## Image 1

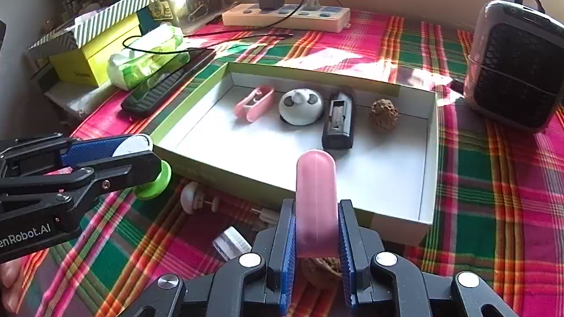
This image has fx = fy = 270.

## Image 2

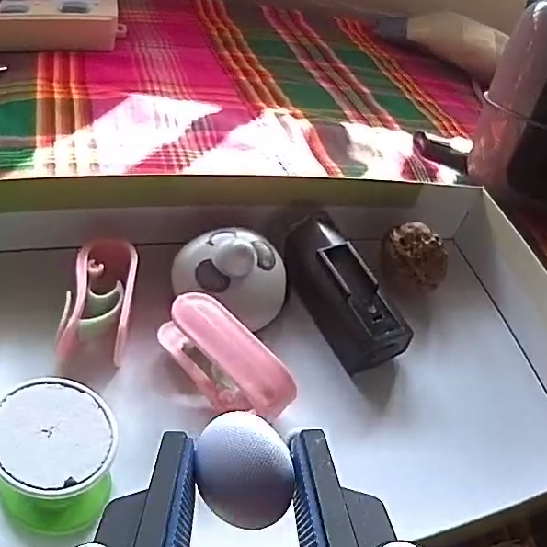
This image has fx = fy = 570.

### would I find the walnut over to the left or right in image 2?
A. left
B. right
B

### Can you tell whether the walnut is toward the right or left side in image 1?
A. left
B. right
B

